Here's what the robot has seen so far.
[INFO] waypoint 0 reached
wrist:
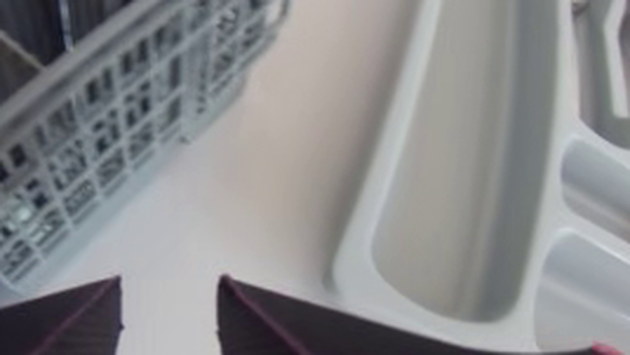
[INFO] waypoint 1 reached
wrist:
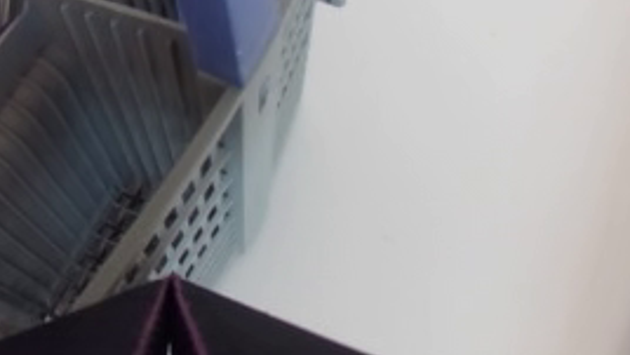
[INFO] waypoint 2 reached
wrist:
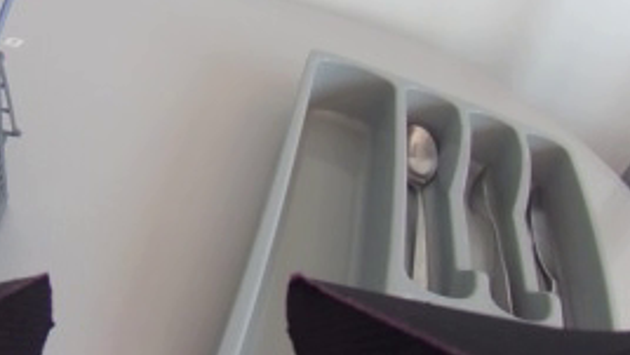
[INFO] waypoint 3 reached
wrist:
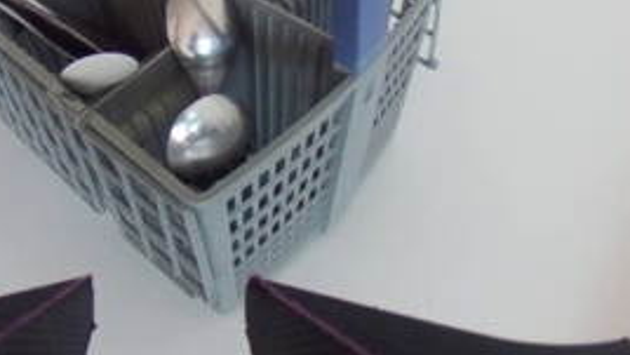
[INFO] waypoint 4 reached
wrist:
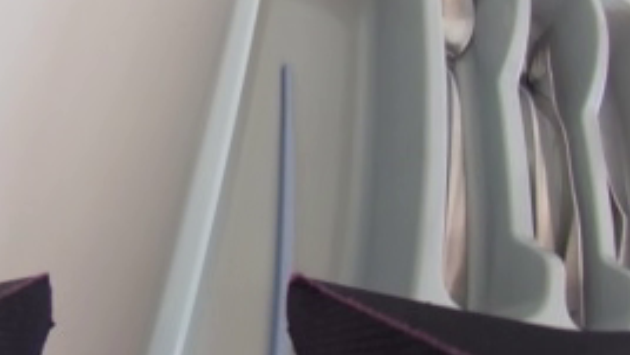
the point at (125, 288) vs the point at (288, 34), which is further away The point at (288, 34)
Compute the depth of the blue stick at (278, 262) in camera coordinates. About 21.7 cm
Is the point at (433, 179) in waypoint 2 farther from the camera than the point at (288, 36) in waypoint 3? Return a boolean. True
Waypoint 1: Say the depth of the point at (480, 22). About 27.2 cm
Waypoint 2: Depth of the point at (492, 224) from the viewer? About 45.4 cm
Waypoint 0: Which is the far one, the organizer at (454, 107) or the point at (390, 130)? The organizer at (454, 107)
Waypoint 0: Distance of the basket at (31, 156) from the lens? About 13.3 cm
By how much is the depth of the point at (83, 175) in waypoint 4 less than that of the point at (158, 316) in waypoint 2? 9.6 cm
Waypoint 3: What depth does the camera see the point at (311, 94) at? About 19.0 cm
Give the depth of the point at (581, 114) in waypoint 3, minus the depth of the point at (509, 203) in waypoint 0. 6.6 cm
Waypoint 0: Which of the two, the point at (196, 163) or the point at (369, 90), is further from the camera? The point at (369, 90)
